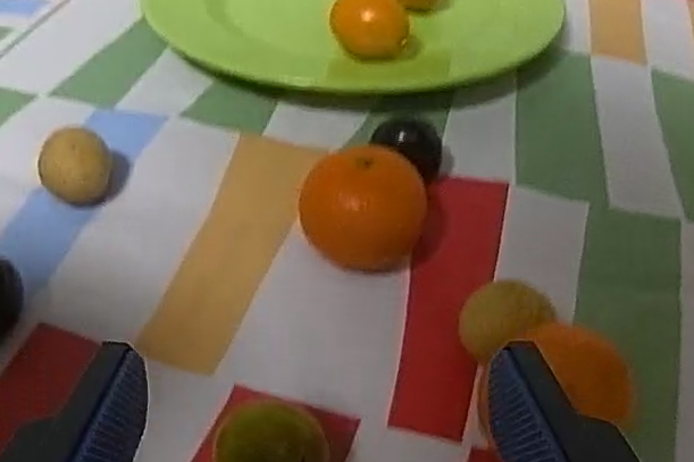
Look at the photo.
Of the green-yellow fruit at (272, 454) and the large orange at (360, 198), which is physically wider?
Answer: the large orange
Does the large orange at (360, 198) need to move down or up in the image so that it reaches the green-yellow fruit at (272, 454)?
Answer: down
